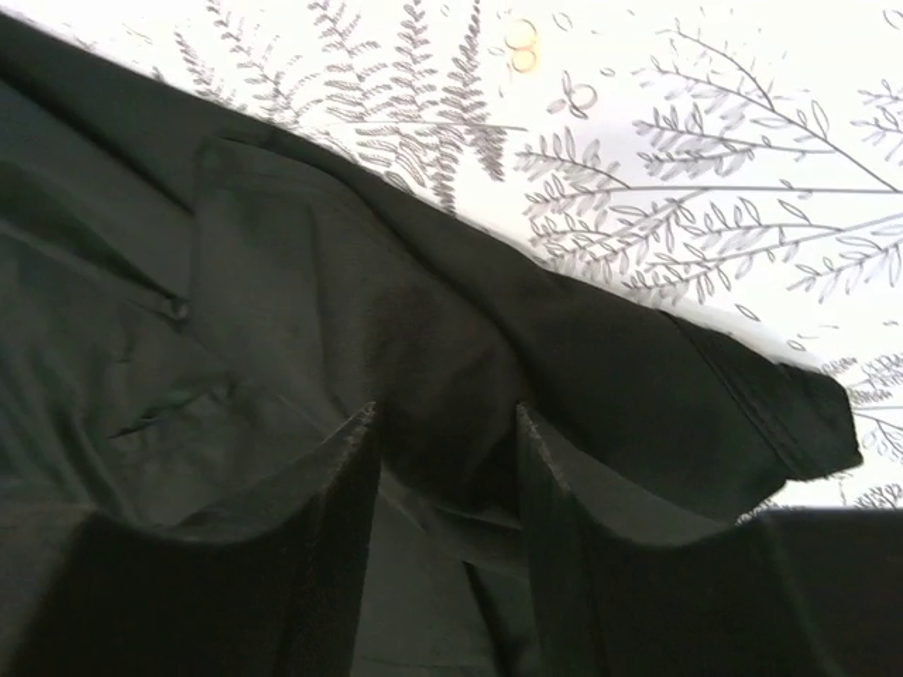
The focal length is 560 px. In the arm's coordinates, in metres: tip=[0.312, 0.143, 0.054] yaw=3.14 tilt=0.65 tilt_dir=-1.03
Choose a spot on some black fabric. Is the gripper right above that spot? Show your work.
Black fabric: at (217, 288)
Spot straight below the gripper: (453, 409)
Gap right in the picture ≈ -0.089 m
Gap up in the picture ≈ 0.024 m
Picture right, in the arm's axes = (cos(yaw), sin(yaw)) = (cos(3.14), sin(3.14)) = (-1.000, 0.002)
Picture up, in the arm's axes = (-sin(yaw), cos(yaw)) = (-0.002, -1.000)
Move = gap right × picture right + gap up × picture up = -0.089 × (-1.000, 0.002) + 0.024 × (-0.002, -1.000) = (0.089, -0.024) m
Goal = tip + move = (0.312, 0.143) + (0.089, -0.024) = (0.401, 0.119) m
Length of the move = √(0.089² + (-0.024)²) = 0.092 m
Lined up (within 0.02 m)? 0.092 ≥ 0.02, so no
